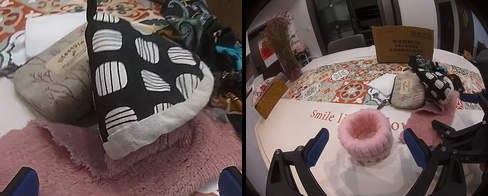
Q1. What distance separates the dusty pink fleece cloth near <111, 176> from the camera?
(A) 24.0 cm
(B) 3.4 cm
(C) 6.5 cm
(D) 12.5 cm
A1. D

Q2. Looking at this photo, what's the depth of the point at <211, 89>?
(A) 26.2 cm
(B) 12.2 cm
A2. B

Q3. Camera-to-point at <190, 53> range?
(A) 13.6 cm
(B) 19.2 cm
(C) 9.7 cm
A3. A

